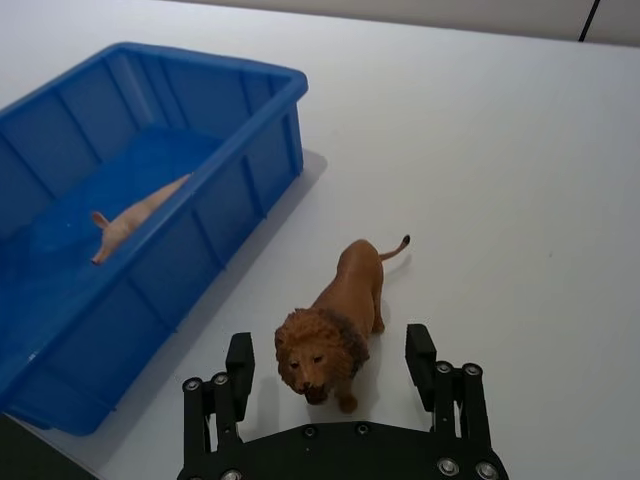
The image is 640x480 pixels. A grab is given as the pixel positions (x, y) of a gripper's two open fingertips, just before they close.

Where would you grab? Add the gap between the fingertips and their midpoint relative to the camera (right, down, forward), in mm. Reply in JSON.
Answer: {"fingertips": [[285, 273], [424, 333]], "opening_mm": 70, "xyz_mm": [15, 28, 180]}

